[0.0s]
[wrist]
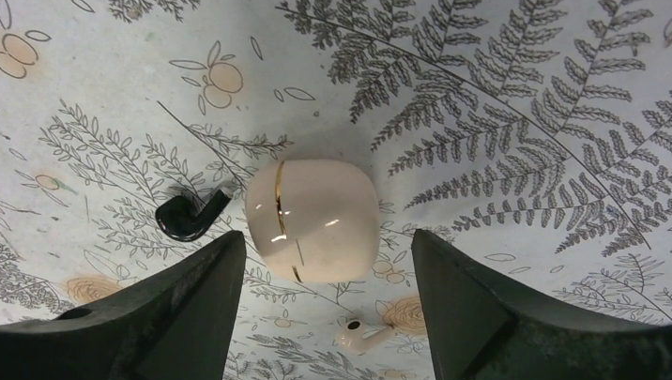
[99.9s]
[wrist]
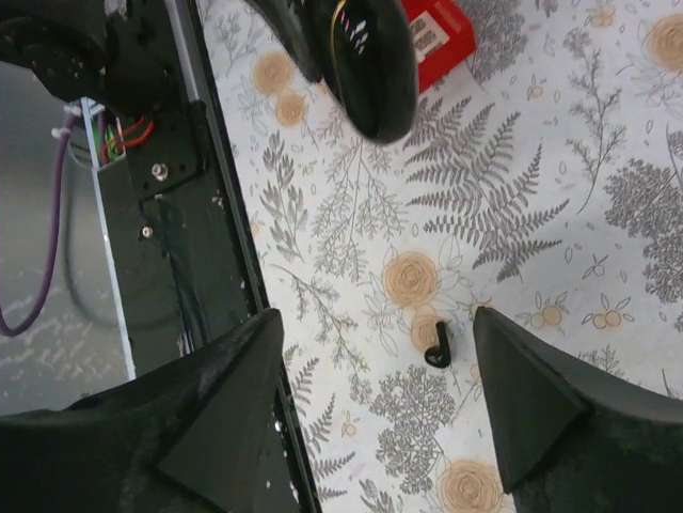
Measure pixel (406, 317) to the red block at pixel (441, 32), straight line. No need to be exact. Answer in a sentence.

The red block at pixel (441, 32) lies at a distance from pixel (406, 317) of about 216 millimetres.

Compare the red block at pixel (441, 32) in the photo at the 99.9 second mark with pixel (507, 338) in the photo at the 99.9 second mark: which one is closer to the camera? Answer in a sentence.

In the depth comparison of the red block at pixel (441, 32) in the photo at the 99.9 second mark and pixel (507, 338) in the photo at the 99.9 second mark, the closer one is pixel (507, 338) in the photo at the 99.9 second mark.

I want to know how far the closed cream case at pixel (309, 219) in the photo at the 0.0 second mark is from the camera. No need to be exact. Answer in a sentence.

The closed cream case at pixel (309, 219) in the photo at the 0.0 second mark is at a depth of 124 millimetres.

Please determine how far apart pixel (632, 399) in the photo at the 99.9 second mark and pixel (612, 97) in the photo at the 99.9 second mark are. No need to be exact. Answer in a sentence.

The distance of pixel (632, 399) in the photo at the 99.9 second mark from pixel (612, 97) in the photo at the 99.9 second mark is about 292 millimetres.

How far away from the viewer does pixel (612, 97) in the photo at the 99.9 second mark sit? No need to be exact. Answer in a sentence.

The depth of pixel (612, 97) in the photo at the 99.9 second mark is 296 millimetres.

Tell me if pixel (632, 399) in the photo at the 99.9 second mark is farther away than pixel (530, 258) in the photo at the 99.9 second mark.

no

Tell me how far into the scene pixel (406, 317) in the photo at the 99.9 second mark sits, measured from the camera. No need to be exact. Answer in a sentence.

Pixel (406, 317) in the photo at the 99.9 second mark is at a depth of 328 millimetres.

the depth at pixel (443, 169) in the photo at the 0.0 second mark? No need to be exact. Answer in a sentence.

Relative to the camera, pixel (443, 169) in the photo at the 0.0 second mark sits at a depth of 138 millimetres.

